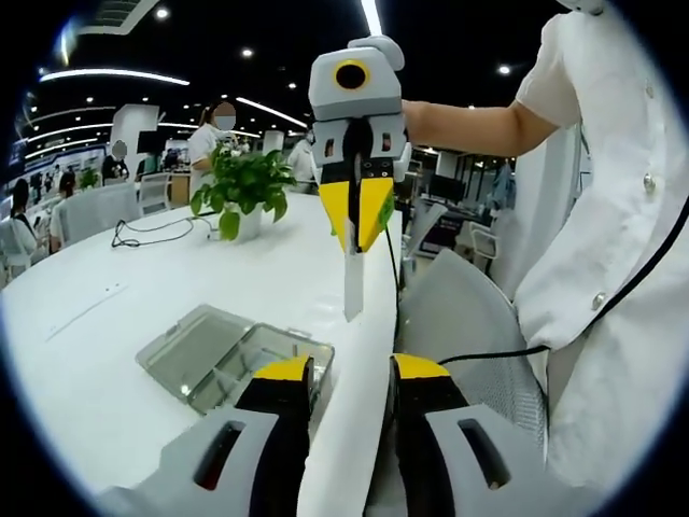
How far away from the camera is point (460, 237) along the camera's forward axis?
2605 millimetres

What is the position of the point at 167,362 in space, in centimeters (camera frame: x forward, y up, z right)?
(19.4, -13.3, -23.0)

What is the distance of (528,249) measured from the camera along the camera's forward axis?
1685mm

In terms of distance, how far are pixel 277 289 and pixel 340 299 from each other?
0.442 ft

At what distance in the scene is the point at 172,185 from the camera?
3.15 metres

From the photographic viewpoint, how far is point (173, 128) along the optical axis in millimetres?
3428

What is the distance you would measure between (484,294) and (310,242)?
1.933 feet

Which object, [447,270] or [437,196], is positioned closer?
[447,270]

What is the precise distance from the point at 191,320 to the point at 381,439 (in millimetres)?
312

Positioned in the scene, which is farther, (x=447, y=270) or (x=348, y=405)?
(x=447, y=270)

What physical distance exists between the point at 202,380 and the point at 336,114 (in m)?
0.29

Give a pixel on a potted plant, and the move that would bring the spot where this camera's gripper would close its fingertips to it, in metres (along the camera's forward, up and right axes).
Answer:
[242, 189], offset (0.474, 0.259, -0.314)

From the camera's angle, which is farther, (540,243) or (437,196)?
(437,196)

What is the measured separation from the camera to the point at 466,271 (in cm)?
32.2

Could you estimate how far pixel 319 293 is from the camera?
1.539ft

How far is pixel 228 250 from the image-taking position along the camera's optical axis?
1.947 feet

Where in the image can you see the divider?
[353,289]

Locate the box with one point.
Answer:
(214, 362)

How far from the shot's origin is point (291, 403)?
66 millimetres

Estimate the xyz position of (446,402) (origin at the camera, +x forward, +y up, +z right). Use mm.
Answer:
(64, -52, 35)
